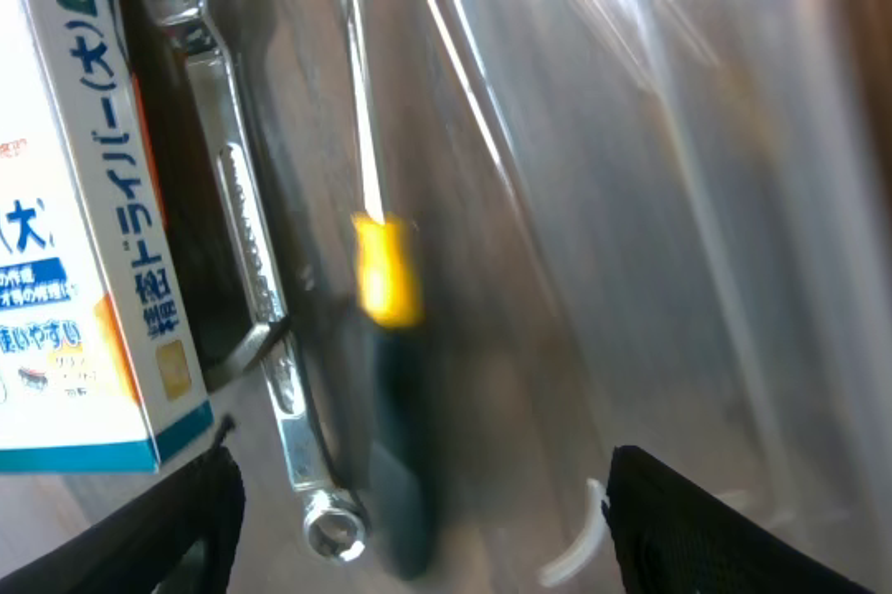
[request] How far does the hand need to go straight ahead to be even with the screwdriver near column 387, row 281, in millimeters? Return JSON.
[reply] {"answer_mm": 61}
